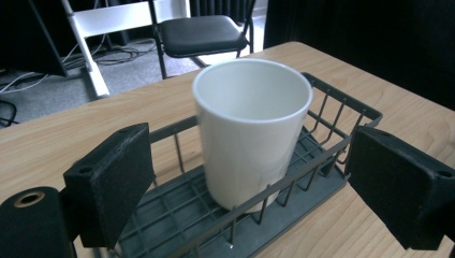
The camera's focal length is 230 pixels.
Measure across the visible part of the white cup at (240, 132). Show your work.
Physical size ≈ 6.4 cm
Opposite edges: (200, 139), (303, 123)
Size in pixels = √((303 - 200)² + (139 - 123)²) = 104 px
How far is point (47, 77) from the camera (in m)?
1.57
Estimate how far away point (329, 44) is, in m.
1.40
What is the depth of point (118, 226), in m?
0.07
